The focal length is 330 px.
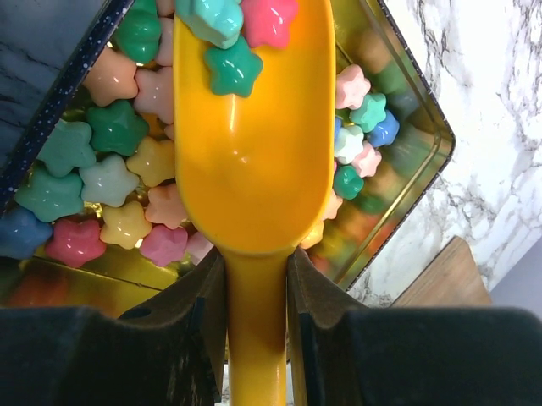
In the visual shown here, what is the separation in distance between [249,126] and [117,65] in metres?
0.056

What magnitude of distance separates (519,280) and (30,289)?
2.023 feet

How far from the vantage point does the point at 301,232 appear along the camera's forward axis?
126 millimetres

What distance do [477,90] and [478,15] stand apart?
59 mm

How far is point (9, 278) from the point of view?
136 mm

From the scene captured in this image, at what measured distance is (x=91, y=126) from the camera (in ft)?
0.426

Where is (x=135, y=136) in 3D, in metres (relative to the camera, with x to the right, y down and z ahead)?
(-0.058, -0.029, 0.139)

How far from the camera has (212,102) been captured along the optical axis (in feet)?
0.455

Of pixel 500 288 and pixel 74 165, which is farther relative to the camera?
pixel 500 288

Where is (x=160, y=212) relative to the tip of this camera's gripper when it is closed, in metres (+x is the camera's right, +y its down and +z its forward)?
(-0.048, -0.016, 0.007)

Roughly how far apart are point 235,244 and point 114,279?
0.291ft

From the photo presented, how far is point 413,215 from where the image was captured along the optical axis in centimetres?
29.9

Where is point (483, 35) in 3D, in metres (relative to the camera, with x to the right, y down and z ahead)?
(0.153, -0.124, 0.239)

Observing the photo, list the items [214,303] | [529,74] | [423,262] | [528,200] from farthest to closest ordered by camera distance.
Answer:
[528,200] → [423,262] → [529,74] → [214,303]

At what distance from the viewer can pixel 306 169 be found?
0.138 metres

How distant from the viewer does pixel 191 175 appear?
0.130 m

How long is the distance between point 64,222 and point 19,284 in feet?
0.101

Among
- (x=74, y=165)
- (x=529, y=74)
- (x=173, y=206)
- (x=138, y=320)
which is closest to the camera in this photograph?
(x=138, y=320)

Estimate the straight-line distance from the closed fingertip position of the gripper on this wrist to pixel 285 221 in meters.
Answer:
0.025

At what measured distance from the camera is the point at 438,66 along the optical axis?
0.230 metres

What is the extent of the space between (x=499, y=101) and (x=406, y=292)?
0.204m

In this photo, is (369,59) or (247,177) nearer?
(247,177)

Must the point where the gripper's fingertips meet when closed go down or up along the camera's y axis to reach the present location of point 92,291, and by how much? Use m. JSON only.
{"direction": "down", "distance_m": 0.022}

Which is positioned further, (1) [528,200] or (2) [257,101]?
(1) [528,200]

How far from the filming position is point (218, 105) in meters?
0.141

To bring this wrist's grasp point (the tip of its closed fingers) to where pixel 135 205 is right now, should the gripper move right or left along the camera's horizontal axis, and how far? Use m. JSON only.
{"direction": "left", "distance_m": 0.058}

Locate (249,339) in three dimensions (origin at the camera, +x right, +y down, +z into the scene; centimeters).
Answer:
(-0.9, 5.0, 12.3)
